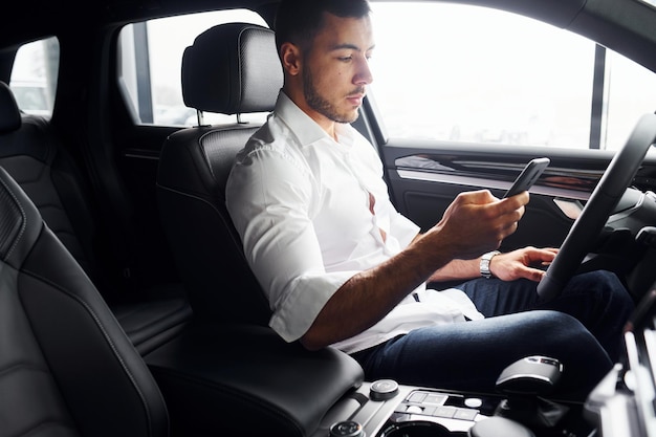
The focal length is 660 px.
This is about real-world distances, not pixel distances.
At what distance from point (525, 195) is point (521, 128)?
140 cm

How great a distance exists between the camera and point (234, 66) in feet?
5.47

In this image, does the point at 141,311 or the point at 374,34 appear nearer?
the point at 374,34

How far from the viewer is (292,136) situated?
158 cm

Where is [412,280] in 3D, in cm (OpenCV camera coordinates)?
(16, 12, 127)

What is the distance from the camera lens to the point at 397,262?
1.29m

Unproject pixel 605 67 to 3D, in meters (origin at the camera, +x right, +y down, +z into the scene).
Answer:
(0.89, -0.49, 2.12)

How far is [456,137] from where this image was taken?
2404mm

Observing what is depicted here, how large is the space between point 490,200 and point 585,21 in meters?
0.39

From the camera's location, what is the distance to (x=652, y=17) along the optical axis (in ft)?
3.97

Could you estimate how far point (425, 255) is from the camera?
1.26m

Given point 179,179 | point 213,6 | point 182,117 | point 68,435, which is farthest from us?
point 182,117

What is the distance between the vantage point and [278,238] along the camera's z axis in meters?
1.34

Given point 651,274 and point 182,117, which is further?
point 182,117

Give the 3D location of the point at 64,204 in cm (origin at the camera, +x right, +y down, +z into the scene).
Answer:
(-99, -5, 245)

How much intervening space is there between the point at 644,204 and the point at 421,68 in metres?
1.37

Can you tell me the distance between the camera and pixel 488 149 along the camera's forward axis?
217cm

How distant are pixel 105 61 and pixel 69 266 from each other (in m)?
1.77

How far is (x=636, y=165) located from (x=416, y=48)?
5.00ft

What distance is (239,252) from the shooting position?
144cm

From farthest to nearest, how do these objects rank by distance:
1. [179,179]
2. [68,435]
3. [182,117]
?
[182,117], [179,179], [68,435]

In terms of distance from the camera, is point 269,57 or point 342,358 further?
point 269,57

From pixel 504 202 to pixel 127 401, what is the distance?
0.76 meters
